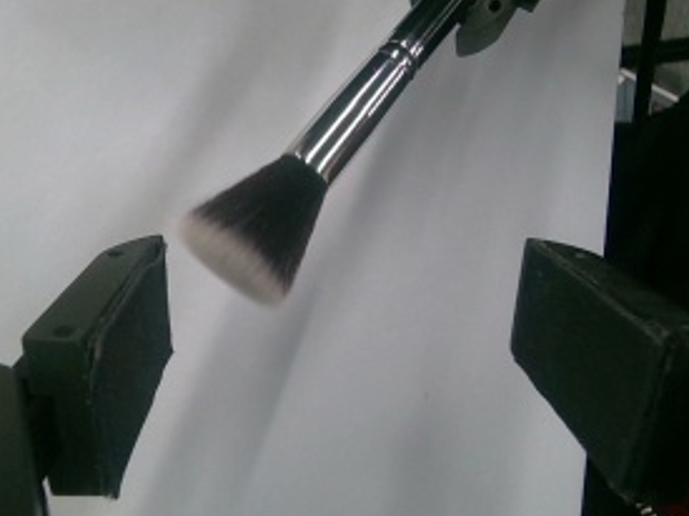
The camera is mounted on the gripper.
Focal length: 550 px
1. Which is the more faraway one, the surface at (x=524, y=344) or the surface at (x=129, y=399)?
The surface at (x=524, y=344)
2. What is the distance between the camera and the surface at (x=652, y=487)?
About 7.7 cm
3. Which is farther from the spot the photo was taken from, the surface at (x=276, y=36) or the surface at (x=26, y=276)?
The surface at (x=276, y=36)
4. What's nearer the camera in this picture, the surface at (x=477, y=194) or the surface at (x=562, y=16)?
The surface at (x=477, y=194)
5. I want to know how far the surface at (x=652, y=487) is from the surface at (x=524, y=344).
About 3.1 cm
